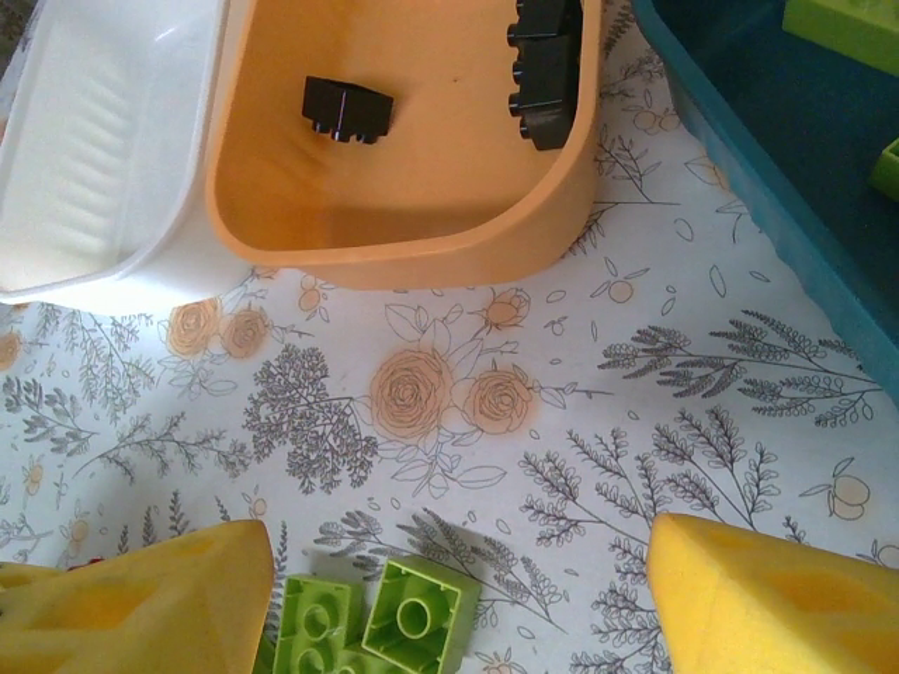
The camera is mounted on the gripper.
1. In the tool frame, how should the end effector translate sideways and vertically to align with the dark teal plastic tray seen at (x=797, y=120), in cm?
To center the dark teal plastic tray seen at (x=797, y=120) on the tool axis, the gripper moves 12.8 centimeters to the right and 5.9 centimeters up.
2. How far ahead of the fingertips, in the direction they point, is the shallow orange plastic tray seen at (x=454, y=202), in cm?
About 18.8 centimeters along the axis.
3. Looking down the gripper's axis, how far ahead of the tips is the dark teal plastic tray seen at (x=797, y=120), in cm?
Close to 14.7 centimeters.
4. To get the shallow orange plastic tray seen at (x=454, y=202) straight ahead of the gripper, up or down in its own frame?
To aim directly at the shallow orange plastic tray seen at (x=454, y=202), the end effector must shift, in its own frame, up.
